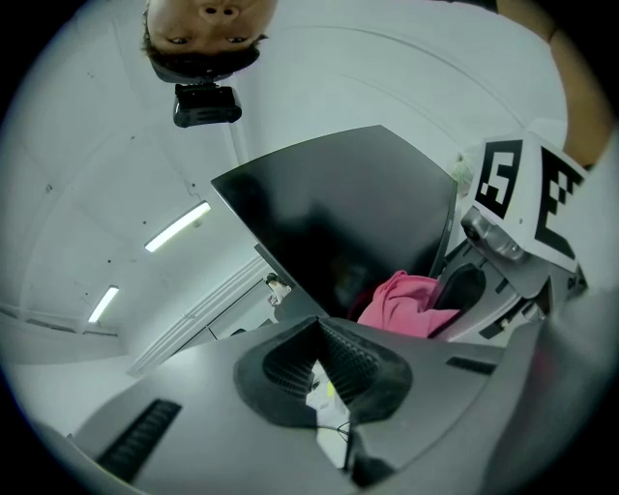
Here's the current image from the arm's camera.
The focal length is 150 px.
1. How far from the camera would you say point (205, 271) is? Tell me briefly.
The estimated depth of point (205, 271) from the camera is 115.0 in.
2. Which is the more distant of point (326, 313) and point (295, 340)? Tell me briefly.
Of point (326, 313) and point (295, 340), the one farther from the camera is point (326, 313).
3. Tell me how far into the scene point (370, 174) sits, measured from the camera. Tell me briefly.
The depth of point (370, 174) is 10.4 in.
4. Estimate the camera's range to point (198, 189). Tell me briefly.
Along the camera's viewing axis, point (198, 189) is 80.3 in out.
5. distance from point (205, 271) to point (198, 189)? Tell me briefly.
The vector from point (205, 271) to point (198, 189) has a length of 72.5 in.
